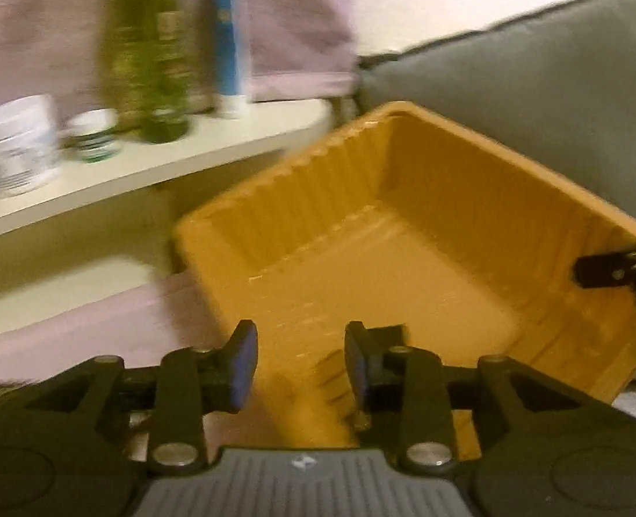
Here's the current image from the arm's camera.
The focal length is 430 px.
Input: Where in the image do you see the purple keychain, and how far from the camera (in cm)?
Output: I'd need a view that shows the purple keychain, and this one doesn't.
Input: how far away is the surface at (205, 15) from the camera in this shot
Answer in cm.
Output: About 30.5 cm.
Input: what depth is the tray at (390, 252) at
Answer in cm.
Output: 31.6 cm or so.
